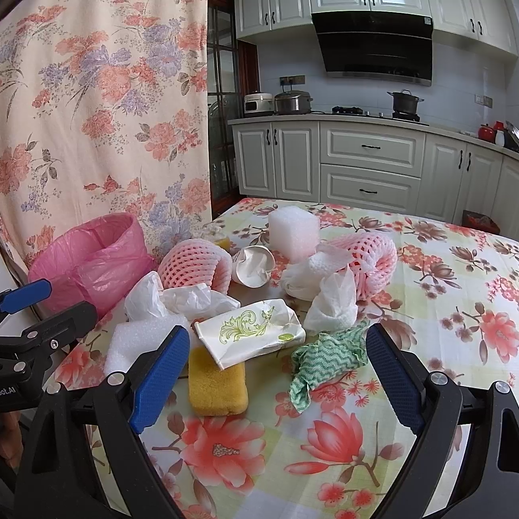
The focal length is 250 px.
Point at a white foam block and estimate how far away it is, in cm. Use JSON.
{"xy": [293, 228], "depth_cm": 33.8}
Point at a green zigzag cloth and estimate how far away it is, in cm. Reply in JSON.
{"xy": [337, 352], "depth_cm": 19.8}
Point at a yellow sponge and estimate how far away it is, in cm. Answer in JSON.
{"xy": [218, 391], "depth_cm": 17.5}
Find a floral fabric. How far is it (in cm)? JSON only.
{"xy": [484, 307], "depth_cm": 24.7}
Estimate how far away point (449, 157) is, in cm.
119.9
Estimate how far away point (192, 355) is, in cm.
20.6
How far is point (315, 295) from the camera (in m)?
0.26
